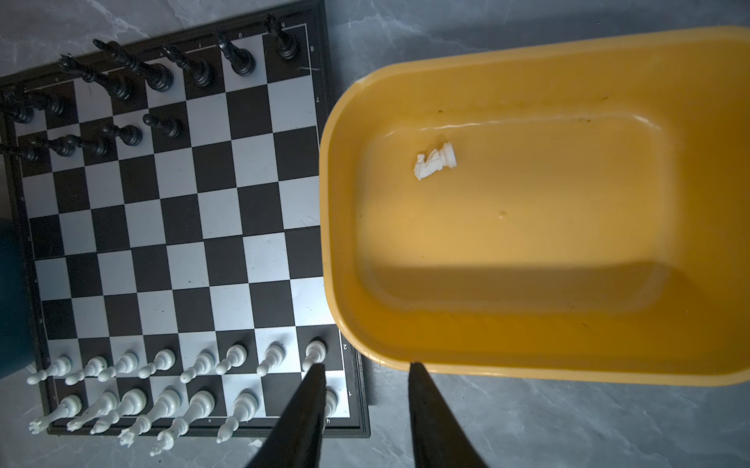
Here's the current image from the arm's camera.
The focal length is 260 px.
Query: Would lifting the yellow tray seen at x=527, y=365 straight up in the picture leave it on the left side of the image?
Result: No.
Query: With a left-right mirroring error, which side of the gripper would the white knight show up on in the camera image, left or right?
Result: Left.
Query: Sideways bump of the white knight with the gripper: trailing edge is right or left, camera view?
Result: Left.
